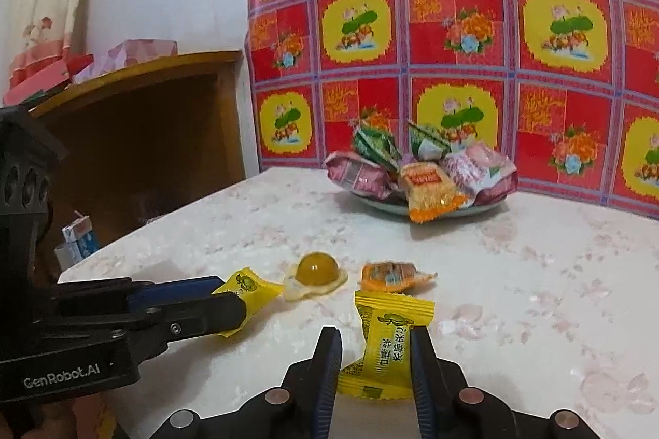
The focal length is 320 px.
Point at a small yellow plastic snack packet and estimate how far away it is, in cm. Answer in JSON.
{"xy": [380, 374], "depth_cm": 12.3}
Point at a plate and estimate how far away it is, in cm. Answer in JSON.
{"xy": [391, 208], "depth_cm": 28.6}
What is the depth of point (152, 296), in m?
0.140
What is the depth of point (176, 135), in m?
0.584
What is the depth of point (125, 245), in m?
0.271
